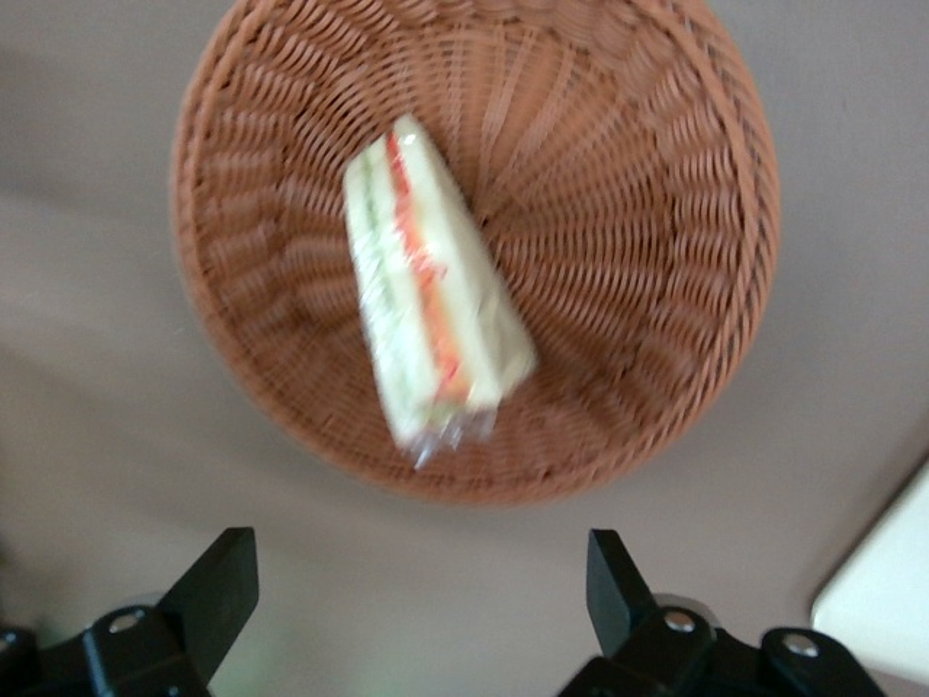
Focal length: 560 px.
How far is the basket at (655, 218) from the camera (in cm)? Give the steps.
Physical size ≈ 29.0 cm
Edges: (180, 251), (775, 251)
Apparent size = 775 − 180 = 595 px
Distance from the camera = focal length × physical size / apparent size = 560 × 29.0 / 595 = 27.3 cm
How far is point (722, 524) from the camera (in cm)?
38.1
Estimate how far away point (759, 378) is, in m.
0.333
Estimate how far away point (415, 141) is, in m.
0.260
